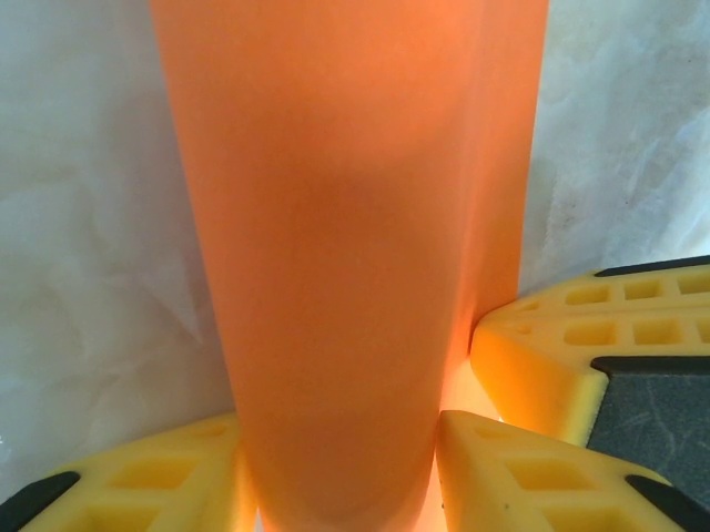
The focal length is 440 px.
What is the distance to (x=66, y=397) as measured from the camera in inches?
2.78

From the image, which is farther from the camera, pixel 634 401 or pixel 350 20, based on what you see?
pixel 634 401

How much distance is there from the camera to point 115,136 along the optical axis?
0.200 ft

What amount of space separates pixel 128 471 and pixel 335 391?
34 mm

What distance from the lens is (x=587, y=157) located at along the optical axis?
117 mm

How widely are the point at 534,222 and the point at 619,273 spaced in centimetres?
2.8

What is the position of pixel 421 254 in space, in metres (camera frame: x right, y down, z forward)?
(0.012, -0.002, 0.070)

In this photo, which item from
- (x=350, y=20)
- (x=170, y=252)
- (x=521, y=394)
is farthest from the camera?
(x=521, y=394)

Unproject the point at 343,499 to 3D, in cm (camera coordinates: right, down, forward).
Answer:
(-0.1, 4.4, 8.2)

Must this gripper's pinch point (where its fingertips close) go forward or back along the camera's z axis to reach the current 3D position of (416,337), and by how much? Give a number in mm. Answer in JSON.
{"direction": "back", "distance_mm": 18}

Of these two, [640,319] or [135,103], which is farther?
[640,319]

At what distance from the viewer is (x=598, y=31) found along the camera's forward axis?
0.101m

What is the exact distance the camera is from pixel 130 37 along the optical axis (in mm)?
58

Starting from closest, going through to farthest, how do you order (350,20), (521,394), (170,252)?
(350,20) < (170,252) < (521,394)

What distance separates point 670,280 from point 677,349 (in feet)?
0.104

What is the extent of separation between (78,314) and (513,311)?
0.311ft

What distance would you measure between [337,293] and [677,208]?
15.1cm

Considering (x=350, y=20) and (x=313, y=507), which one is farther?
(x=313, y=507)

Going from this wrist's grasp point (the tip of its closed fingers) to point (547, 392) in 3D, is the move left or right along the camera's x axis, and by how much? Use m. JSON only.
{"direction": "right", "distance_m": 0.040}

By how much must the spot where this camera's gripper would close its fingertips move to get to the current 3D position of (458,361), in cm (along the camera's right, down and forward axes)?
(2.9, -1.0, 2.2)

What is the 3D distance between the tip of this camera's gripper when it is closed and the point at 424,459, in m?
0.016

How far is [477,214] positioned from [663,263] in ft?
0.185

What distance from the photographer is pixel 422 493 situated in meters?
0.096

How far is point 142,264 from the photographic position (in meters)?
0.069

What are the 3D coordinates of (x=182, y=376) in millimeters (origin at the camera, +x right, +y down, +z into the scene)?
(-30, 20, 80)

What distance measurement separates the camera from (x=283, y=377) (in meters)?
0.070

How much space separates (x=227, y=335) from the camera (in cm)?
7.1
